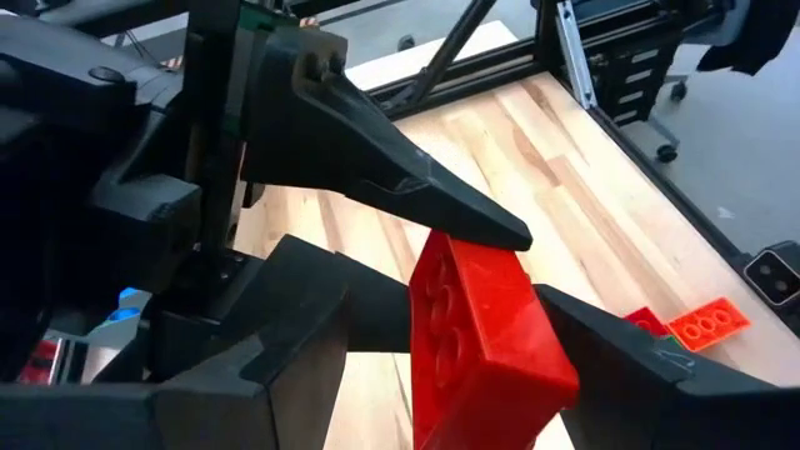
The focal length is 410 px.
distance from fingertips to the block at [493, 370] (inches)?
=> 1.8
